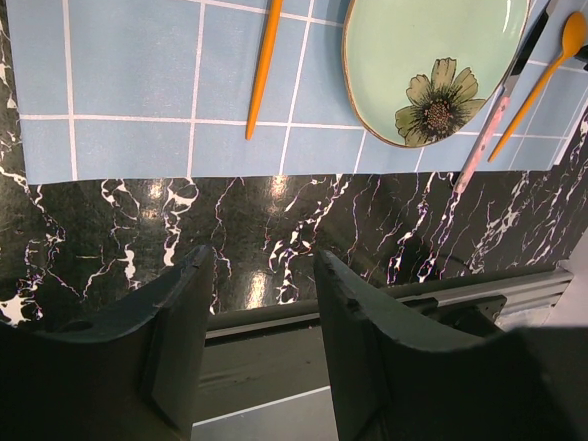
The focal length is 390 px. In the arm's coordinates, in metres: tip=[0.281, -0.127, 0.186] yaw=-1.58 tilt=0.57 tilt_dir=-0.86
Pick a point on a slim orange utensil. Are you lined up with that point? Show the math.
Slim orange utensil: pixel (258, 96)
Where the gripper would land: (164, 127)
Gap right in the image ≈ 0.073 m
Gap up in the image ≈ 0.018 m
Image right, in the arm's axes = (cos(yaw), sin(yaw)) = (cos(-1.58), sin(-1.58)) = (-0.009, -1.000)
Image up, in the arm's axes = (-sin(yaw), cos(yaw)) = (1.000, -0.009)
Move = gap right * image right + gap up * image up = 0.073 * (-0.009, -1.000) + 0.018 * (1.000, -0.009) = (0.017, -0.073) m
New position = tip + move = (0.281, -0.127) + (0.017, -0.073) = (0.298, -0.200) m
Length of the move = sqrt(0.017^2 + (-0.073)^2) = 0.075 m
Lined up (within 0.02 m)? 0.075 >= 0.02, so no
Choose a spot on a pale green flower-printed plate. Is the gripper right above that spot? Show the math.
Pale green flower-printed plate: pixel (433, 30)
Where the gripper would land: (164, 127)
Gap right in the image ≈ 0.236 m
Gap up in the image ≈ 0.063 m
Image right, in the arm's axes = (cos(yaw), sin(yaw)) = (cos(-1.58), sin(-1.58)) = (-0.009, -1.000)
Image up, in the arm's axes = (-sin(yaw), cos(yaw)) = (1.000, -0.009)
Move = gap right * image right + gap up * image up = 0.236 * (-0.009, -1.000) + 0.063 * (1.000, -0.009) = (0.061, -0.237) m
New position = tip + move = (0.281, -0.127) + (0.061, -0.237) = (0.342, -0.364) m
Length of the move = sqrt(0.061^2 + (-0.237)^2) = 0.245 m
Lined up (within 0.02 m)? 0.245 >= 0.02, so no
